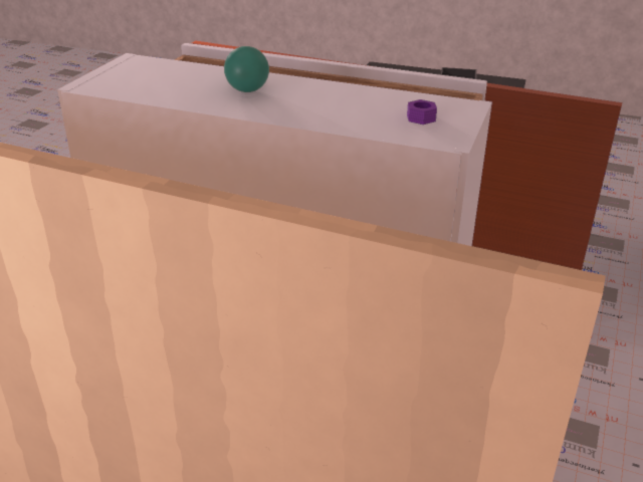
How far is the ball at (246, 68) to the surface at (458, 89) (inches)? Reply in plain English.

12.5 in or so.

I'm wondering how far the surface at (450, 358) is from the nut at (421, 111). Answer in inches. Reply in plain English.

Close to 16.3 in.

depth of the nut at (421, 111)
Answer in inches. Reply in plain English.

Its depth is about 32.8 in.

